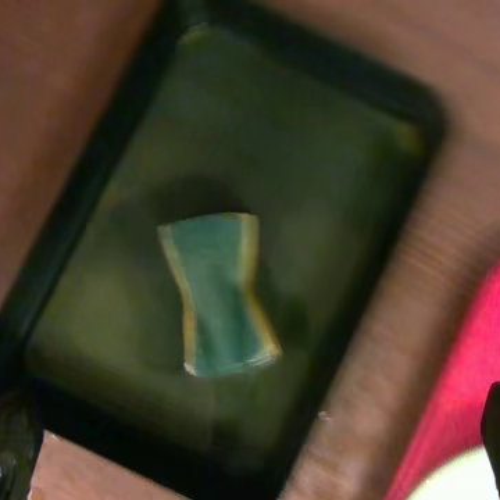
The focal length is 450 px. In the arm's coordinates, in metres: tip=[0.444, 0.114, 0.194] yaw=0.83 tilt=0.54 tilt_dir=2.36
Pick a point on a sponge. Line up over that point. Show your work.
Sponge: pixel (210, 242)
Going straight down, the gripper lands at: (255, 332)
Gap right in the picture ≈ -0.027 m
Gap up in the picture ≈ 0.053 m
Picture right, in the arm's axes = (cos(yaw), sin(yaw)) = (cos(0.83), sin(0.83)) = (0.675, 0.738)
Picture up, in the arm's axes = (-sin(yaw), cos(yaw)) = (-0.738, 0.675)
Move = gap right × picture right + gap up × picture up = -0.027 × (0.675, 0.738) + 0.053 × (-0.738, 0.675) = (-0.057, 0.016) m
Target = tip + move = (0.444, 0.114) + (-0.057, 0.016) = (0.387, 0.130) m
Length of the move = √((-0.057)² + 0.016²) = 0.059 m
Lined up before the move (within 0.02 m)? 0.059 ≥ 0.02, so no
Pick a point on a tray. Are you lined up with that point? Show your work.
Tray: pixel (259, 125)
Going straight down, the gripper lands at: (255, 332)
Gap right in the picture ≈ 0.001 m
Gap up in the picture ≈ 0.134 m
Picture right, in the arm's axes = (cos(yaw), sin(yaw)) = (cos(0.83), sin(0.83)) = (0.675, 0.738)
Picture up, in the arm's axes = (-sin(yaw), cos(yaw)) = (-0.738, 0.675)
Move = gap right × picture right + gap up × picture up = 0.001 × (0.675, 0.738) + 0.134 × (-0.738, 0.675) = (-0.098, 0.091) m
Target = tip + move = (0.444, 0.114) + (-0.098, 0.091) = (0.346, 0.205) m
Length of the move = √((-0.098)² + 0.091²) = 0.134 m
Lined up (within 0.02 m)? 0.134 ≥ 0.02, so no
